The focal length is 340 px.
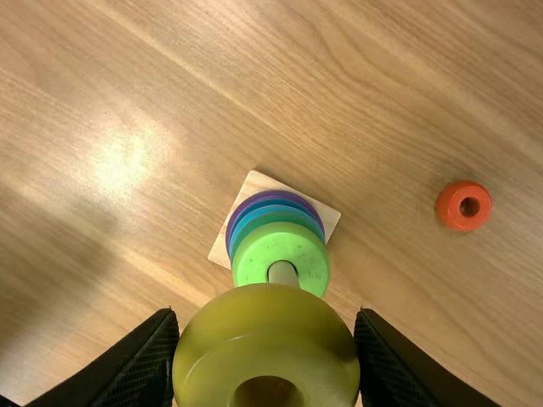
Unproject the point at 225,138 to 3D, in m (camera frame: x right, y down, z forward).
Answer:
(-0.039, -0.055, 0.282)

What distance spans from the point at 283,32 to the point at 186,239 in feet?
0.631

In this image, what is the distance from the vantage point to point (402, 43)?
0.917ft

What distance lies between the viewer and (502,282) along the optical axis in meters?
0.311

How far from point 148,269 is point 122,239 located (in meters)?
0.034

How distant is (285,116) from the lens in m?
0.283

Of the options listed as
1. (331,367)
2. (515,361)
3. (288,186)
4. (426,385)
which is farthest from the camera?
(515,361)

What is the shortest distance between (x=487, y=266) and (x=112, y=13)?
0.393 meters

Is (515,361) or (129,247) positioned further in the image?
(515,361)

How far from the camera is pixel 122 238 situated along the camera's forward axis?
28.8cm

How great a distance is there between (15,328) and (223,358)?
0.316 m

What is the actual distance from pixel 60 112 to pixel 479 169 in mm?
364

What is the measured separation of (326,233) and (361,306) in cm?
8.5

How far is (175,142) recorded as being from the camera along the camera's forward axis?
0.921ft

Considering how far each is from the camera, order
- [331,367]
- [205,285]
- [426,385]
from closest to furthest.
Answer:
[426,385], [331,367], [205,285]

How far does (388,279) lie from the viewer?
305 mm

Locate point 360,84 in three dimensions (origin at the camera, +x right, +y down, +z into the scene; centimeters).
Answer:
(7.5, -10.0, 28.2)

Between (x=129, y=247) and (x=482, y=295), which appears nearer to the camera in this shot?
(x=129, y=247)

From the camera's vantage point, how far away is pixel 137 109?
27.6 cm

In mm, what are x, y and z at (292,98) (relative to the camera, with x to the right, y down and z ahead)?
(18, -88, 281)

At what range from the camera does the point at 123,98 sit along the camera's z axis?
10.79 inches

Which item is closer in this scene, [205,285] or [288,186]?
[288,186]

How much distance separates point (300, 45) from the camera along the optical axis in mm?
276
